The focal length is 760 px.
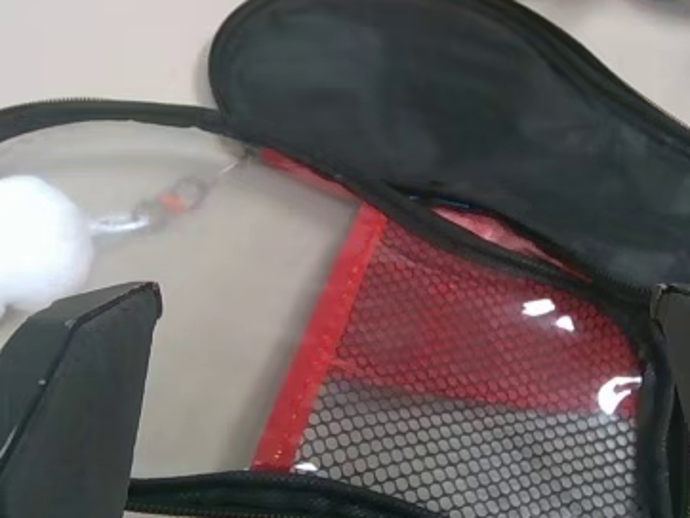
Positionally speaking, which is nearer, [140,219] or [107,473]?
[107,473]

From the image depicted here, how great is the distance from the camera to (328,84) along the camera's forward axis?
345 mm

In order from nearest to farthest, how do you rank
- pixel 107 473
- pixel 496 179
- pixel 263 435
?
pixel 107 473, pixel 263 435, pixel 496 179

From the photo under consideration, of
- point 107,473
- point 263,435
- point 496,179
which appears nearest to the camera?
point 107,473

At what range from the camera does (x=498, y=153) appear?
31.3 cm

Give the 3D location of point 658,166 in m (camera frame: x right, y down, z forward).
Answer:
(0.131, -0.039, 0.311)

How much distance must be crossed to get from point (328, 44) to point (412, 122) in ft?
0.242

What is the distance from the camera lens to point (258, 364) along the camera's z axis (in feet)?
0.808

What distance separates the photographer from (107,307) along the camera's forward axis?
8.8cm

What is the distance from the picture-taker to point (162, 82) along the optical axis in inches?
14.04

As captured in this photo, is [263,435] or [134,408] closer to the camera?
[134,408]

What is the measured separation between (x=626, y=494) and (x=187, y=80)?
26.2 cm

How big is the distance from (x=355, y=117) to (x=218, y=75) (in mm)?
71

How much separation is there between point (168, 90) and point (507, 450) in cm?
22.9

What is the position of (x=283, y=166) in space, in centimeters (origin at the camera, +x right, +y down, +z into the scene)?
(-2.5, -3.8, 30.4)

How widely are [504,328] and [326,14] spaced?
0.214 meters

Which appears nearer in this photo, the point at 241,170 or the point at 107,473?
the point at 107,473

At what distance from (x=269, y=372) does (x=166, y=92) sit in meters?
0.168

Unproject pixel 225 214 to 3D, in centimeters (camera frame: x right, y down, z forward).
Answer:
(-4.6, -1.7, 29.1)

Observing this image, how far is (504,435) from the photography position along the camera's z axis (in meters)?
0.225

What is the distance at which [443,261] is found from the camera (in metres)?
0.268

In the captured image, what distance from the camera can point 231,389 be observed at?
24.0 cm

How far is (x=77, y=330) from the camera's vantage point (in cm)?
7.7
